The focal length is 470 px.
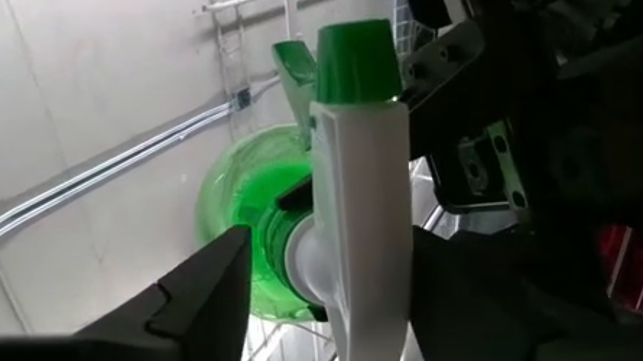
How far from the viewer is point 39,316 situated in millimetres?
1807

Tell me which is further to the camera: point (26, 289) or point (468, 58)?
point (26, 289)

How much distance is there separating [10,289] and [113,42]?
3.408 feet

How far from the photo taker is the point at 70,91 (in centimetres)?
171.7

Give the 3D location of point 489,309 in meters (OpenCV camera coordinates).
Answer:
(0.024, 0.019, 0.070)

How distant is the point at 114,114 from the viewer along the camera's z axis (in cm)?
189.6

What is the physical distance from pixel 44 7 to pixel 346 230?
1891mm

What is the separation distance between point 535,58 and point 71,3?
6.239 ft

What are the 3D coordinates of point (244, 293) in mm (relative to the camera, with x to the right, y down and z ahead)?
(-16, 23, 95)

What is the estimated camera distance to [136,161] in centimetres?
200.1

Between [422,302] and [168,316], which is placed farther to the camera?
[422,302]

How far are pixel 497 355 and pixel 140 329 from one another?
0.049m

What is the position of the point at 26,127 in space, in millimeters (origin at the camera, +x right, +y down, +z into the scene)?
(-1075, -192, 1613)

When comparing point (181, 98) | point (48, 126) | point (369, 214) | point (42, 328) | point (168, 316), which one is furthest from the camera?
point (181, 98)

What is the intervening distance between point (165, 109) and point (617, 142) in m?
2.143

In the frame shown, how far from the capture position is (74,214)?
183.8 centimetres

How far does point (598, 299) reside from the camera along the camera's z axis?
0.139m

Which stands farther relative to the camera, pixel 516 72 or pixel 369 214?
pixel 516 72

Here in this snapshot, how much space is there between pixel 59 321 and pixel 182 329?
2.196 m

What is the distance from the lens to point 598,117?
141 millimetres

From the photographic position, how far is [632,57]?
14.6 cm

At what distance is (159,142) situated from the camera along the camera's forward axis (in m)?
2.078

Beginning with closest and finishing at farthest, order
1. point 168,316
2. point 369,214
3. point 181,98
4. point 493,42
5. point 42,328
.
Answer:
point 168,316 < point 369,214 < point 493,42 < point 42,328 < point 181,98
